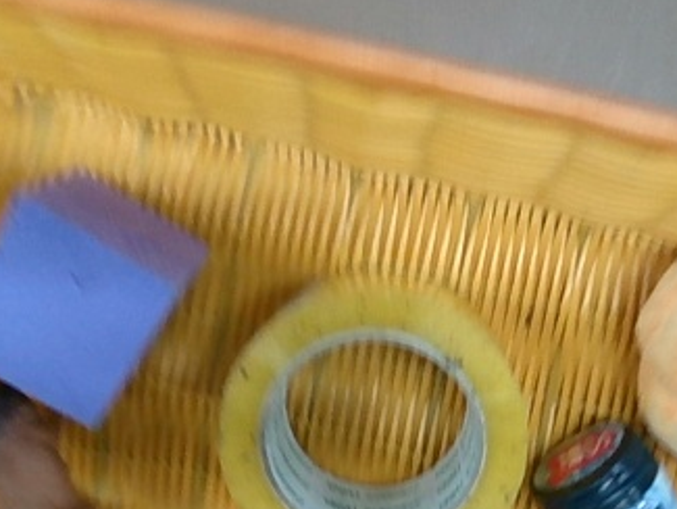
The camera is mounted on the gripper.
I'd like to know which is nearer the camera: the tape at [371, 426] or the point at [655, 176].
point at [655, 176]
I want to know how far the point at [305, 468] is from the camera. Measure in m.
0.315
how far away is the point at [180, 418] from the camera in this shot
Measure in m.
0.331
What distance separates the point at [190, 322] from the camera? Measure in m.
0.324
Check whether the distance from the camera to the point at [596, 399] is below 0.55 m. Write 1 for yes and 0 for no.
1
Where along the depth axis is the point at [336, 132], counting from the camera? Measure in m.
0.287
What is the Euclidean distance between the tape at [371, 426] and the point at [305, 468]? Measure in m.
0.033
